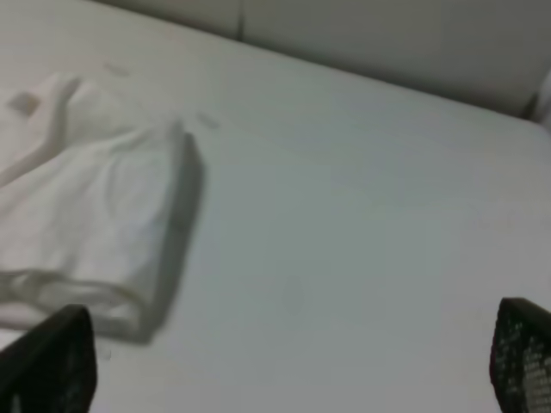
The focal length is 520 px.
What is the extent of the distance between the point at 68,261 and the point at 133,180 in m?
0.097

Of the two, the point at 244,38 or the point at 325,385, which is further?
the point at 244,38

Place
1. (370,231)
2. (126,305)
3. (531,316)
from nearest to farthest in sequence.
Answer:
(531,316) < (126,305) < (370,231)

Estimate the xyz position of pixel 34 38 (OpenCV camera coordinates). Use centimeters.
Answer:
(-29.0, -20.9, 63.7)

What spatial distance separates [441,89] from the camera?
727mm

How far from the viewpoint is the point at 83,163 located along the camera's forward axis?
0.443 m

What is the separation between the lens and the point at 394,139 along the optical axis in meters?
0.642

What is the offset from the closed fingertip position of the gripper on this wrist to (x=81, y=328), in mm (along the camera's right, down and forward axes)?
(-46, -5, -6)

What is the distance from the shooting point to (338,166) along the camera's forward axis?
0.597 meters

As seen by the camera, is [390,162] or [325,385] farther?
[390,162]

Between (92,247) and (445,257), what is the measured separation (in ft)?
1.146

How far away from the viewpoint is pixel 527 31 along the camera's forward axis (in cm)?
64.0

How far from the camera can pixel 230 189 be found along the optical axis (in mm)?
545

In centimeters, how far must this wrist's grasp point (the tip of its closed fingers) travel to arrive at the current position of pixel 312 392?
33.0

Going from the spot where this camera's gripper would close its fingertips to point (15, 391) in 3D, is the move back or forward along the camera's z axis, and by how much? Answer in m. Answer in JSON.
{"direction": "back", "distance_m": 0.031}

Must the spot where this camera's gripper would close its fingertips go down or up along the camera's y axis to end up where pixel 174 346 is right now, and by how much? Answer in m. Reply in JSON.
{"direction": "down", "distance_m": 0.082}

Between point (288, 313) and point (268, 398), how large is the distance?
0.078 m

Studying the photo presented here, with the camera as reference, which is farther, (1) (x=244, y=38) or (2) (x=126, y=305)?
(1) (x=244, y=38)

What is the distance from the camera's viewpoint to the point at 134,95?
0.606m

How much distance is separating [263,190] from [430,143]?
23.7 cm

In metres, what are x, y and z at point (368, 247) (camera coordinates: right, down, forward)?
(0.098, 0.038, 0.531)

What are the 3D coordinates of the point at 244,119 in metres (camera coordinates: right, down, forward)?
(-0.035, -0.108, 0.618)

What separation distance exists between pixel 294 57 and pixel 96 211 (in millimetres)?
408

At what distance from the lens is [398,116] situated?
2.200ft

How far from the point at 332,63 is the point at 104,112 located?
340 millimetres

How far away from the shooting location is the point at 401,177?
23.77 inches

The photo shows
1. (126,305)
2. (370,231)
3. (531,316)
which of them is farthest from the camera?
(370,231)
